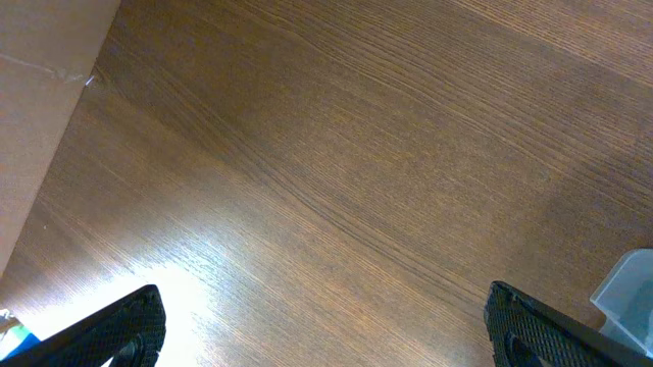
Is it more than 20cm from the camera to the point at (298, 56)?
yep
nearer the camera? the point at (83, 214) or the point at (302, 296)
the point at (302, 296)
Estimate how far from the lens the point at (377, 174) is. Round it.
37cm
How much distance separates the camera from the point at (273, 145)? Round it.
40cm
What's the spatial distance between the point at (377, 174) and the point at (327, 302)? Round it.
16cm
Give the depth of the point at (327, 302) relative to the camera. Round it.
38cm
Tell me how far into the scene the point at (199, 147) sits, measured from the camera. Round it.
42cm
